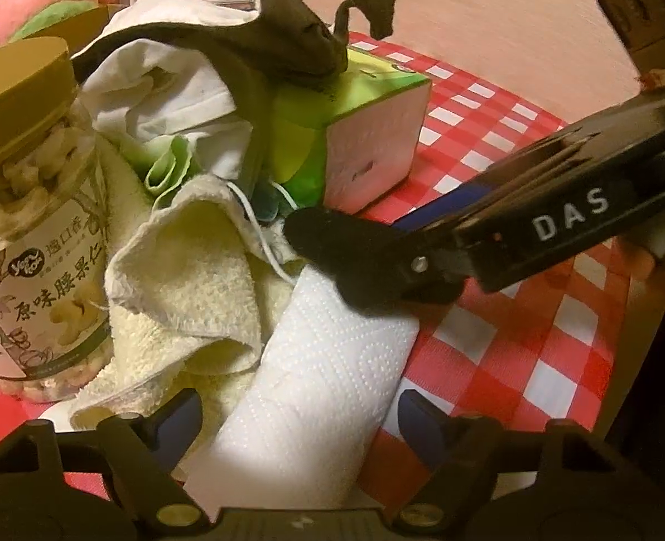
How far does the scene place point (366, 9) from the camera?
0.14 meters

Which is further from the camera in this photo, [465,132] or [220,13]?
[465,132]

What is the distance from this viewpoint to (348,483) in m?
0.14

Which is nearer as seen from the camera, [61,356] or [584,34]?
[61,356]

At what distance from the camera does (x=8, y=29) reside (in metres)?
0.33

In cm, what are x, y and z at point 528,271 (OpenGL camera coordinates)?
(4.9, 0.0, -9.6)

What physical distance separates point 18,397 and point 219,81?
168 mm

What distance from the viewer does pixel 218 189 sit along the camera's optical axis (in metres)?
0.14

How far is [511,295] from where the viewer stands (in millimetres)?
221

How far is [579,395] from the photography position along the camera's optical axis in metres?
0.18

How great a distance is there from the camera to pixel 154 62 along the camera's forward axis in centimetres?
14.3

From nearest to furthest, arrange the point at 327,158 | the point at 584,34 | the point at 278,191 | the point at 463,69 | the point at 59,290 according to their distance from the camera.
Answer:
the point at 59,290 < the point at 327,158 < the point at 278,191 < the point at 584,34 < the point at 463,69

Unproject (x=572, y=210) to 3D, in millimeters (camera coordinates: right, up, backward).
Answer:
(58, 15, -88)

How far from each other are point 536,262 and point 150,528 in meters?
0.10

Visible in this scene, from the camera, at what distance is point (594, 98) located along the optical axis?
1.231 feet

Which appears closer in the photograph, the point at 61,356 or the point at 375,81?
the point at 61,356

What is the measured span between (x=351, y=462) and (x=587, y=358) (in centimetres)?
14.9

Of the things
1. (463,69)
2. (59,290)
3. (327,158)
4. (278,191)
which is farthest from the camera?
(463,69)

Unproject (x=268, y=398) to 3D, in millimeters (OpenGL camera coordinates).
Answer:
(-22, -45, -141)

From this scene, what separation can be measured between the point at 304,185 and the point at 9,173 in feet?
0.45

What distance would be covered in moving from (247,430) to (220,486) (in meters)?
0.02

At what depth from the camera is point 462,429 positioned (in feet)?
0.32

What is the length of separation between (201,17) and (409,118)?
13.6cm
